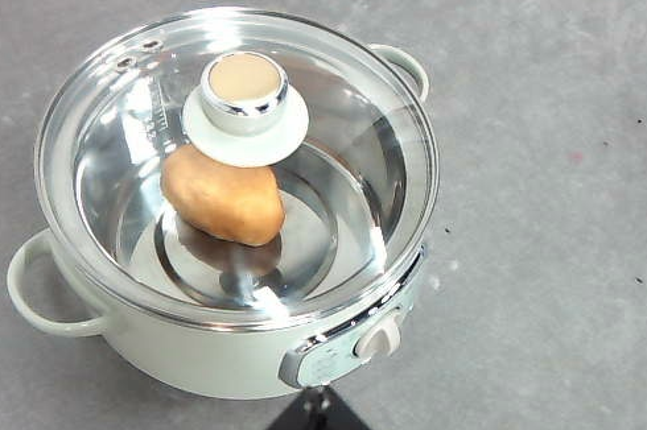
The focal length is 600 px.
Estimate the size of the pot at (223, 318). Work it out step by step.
True size ≈ 22.8 cm
Edges: (36, 158), (421, 244)
Apparent size = √((421 - 36)² + (244 - 158)²) = 394 px
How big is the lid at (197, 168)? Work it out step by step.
True size ≈ 23.7 cm
Edges: (36, 168), (436, 168)
Apparent size = 436 - 36 = 400 px
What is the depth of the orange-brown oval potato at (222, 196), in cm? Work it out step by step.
True size ≈ 8.5 cm
Edges: (162, 179), (282, 213)
Apparent size = √((282 - 162)² + (213 - 179)²) = 125 px
Distance from the camera = focal length · true size / apparent size = 600 · 8.5 / 125 = 40.8 cm
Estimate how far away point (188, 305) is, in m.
0.314
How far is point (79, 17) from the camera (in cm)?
59.6
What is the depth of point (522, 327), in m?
0.473
